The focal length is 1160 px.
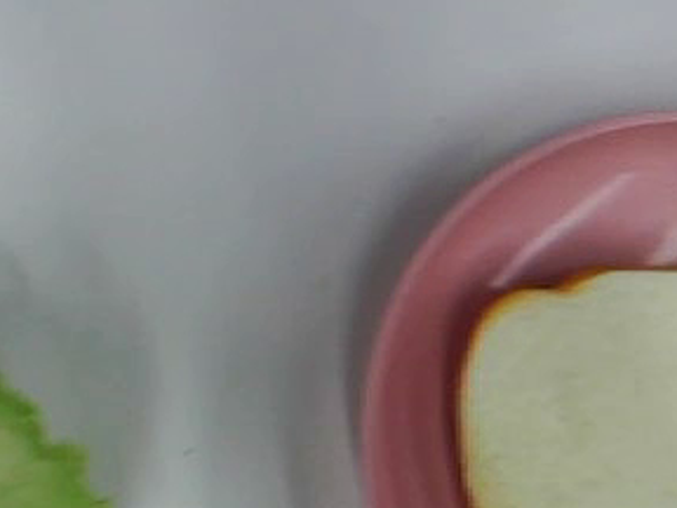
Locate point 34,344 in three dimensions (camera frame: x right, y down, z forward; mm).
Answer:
(-91, 27, 344)

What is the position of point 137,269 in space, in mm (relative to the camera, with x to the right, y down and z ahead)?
(-61, 5, 350)

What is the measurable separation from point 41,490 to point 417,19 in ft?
0.625

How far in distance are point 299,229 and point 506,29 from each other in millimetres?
93

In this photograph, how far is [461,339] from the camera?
34.7cm

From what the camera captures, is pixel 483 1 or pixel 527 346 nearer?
pixel 527 346

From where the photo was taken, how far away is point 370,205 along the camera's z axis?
0.361 meters

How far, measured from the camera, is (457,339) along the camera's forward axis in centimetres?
34.8

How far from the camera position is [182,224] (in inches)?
13.91

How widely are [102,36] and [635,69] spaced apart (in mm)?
170

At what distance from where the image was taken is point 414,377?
13.53 inches

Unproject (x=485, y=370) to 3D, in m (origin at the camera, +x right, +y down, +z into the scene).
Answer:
(0.042, 0.033, 0.334)

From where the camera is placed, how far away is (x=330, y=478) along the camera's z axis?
35.1 centimetres

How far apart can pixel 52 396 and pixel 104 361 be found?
0.060ft

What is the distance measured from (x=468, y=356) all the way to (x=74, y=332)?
0.117 metres

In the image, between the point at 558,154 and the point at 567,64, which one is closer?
the point at 558,154

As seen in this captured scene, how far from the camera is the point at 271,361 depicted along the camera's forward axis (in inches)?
13.88

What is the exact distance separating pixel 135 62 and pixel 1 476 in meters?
0.138

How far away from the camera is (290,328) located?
1.162 feet

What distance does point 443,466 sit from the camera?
1.132ft
